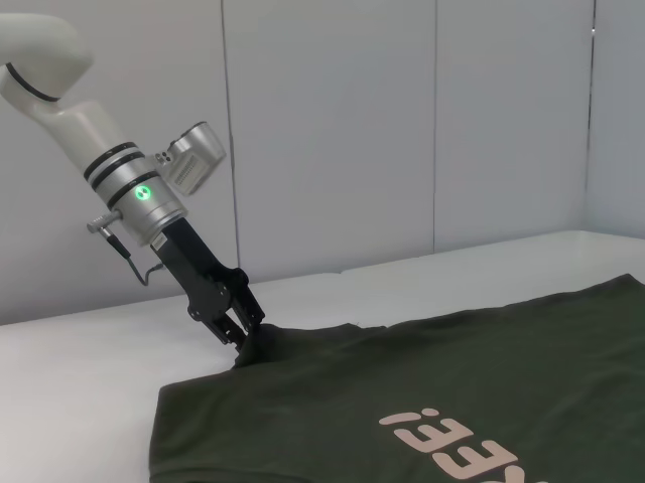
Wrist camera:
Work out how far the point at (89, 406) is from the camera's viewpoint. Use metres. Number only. 0.525
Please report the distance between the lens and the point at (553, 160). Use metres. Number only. 1.228
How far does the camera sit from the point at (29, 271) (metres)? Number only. 0.792
